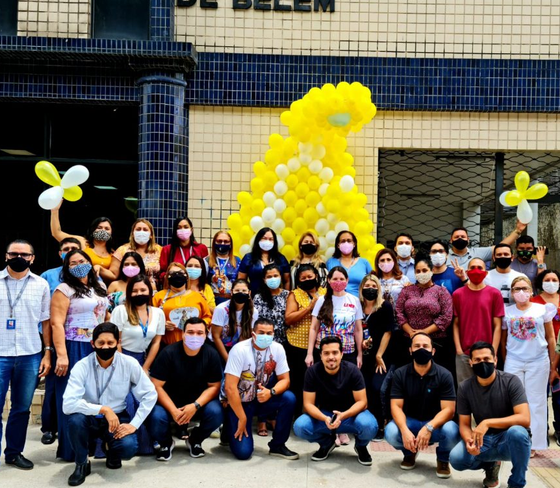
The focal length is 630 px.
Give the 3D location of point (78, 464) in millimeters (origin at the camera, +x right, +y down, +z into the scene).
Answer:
(-1519, 1664, 4748)

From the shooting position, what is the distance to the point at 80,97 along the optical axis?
7.65 meters

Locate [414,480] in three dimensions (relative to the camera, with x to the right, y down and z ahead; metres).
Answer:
(1.03, 1.82, 4.80)

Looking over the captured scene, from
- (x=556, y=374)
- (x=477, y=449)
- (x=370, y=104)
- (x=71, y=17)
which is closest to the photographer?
(x=477, y=449)

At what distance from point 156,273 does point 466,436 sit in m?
3.22

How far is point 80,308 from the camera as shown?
5.21 meters

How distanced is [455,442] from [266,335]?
175cm

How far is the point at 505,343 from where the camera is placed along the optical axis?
5.74 meters

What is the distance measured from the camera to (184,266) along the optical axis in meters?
6.09

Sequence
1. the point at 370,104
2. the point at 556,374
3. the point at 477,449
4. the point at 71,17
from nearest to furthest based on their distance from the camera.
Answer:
the point at 477,449, the point at 556,374, the point at 370,104, the point at 71,17

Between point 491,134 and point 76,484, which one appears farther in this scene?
point 491,134

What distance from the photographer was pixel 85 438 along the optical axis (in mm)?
4740

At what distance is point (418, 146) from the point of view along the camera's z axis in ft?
25.1

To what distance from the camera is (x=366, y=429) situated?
5077 mm

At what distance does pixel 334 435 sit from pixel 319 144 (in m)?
2.92

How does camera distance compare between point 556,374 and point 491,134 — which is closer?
point 556,374

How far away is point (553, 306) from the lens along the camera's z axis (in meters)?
5.57

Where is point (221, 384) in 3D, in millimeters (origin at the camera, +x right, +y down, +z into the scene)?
(-506, 1221, 5475)

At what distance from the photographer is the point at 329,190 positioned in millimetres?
6406

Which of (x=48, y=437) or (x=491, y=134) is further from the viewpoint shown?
(x=491, y=134)

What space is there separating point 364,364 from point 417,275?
3.25ft

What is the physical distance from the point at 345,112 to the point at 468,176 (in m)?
6.82

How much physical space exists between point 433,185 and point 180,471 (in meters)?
9.22
